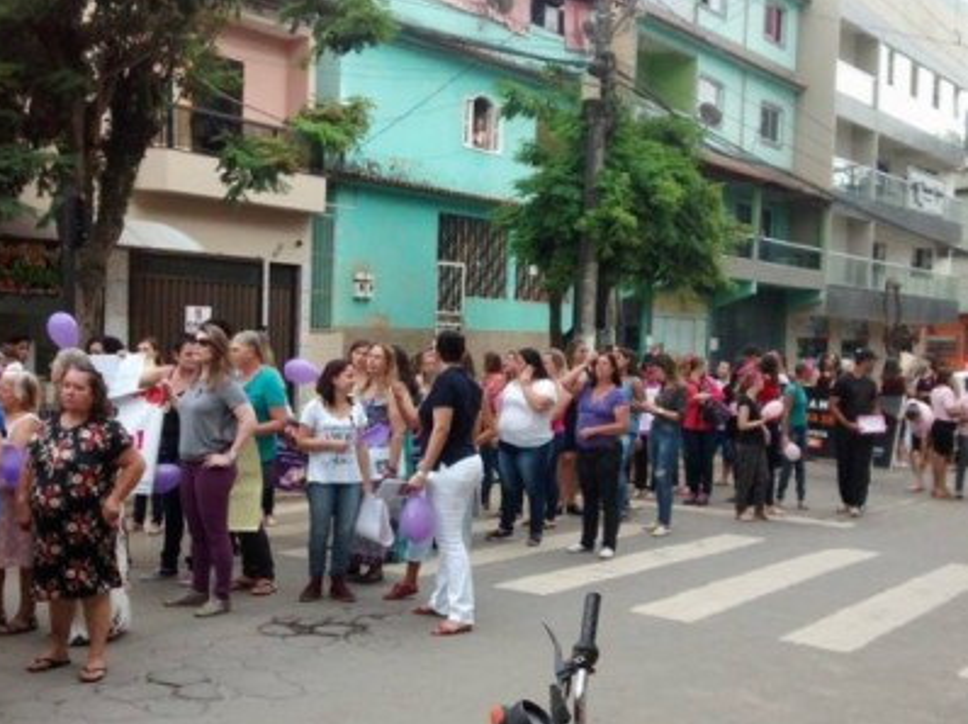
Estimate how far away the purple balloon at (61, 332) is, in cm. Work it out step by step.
Opposite edges: (63, 310), (63, 348)
True size ≈ 27.1 cm
Size in the image = 348 - 310 = 38 px
Focal length ≈ 1190 px
Depth = focal length · true size / size in the image = 1190 · 27.1 / 38 = 848.7 cm
